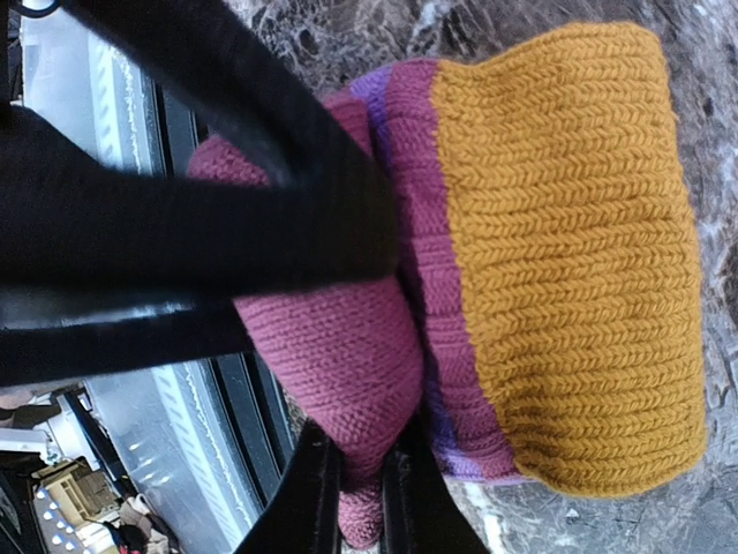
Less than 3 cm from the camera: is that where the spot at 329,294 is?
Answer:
Nope
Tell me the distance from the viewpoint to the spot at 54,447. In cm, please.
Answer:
About 64.9 cm
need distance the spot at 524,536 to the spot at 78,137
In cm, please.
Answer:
About 30.8 cm
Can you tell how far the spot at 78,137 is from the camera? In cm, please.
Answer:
About 20.7 cm
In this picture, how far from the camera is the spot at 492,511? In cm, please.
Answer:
About 9.0 cm
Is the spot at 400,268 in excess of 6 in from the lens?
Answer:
Nope
